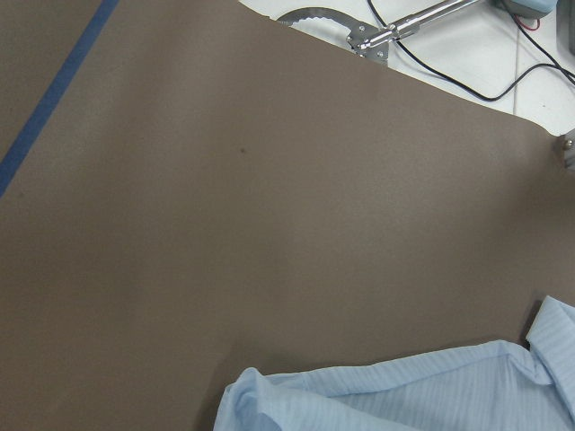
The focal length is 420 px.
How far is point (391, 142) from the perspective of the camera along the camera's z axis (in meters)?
0.309

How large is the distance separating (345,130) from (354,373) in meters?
0.164

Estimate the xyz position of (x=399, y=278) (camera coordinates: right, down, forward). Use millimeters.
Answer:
(73, 40, 273)

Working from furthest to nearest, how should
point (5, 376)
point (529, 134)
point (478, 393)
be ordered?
1. point (529, 134)
2. point (478, 393)
3. point (5, 376)

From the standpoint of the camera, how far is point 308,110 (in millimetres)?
300

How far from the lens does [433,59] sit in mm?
496

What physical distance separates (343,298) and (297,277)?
0.032 m

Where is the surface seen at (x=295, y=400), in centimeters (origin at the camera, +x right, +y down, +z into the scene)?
(0.4, 9.9, 22.8)

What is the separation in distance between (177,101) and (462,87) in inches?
14.22

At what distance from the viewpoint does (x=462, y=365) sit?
26.1 cm

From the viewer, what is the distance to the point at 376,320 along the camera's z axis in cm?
26.0

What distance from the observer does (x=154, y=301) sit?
23.1 cm

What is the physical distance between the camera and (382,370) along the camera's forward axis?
0.813ft

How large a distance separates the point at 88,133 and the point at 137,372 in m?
0.143

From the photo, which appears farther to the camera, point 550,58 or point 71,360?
point 550,58

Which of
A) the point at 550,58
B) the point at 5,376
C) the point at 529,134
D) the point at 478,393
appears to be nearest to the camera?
the point at 5,376

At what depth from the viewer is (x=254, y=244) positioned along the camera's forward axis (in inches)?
10.10

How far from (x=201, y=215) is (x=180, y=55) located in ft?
0.389

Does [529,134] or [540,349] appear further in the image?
[529,134]

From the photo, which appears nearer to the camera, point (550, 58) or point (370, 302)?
point (370, 302)

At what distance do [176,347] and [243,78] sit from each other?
185 millimetres

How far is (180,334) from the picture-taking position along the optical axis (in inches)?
9.00

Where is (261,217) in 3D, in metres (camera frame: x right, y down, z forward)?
(-0.016, 0.000, 0.264)
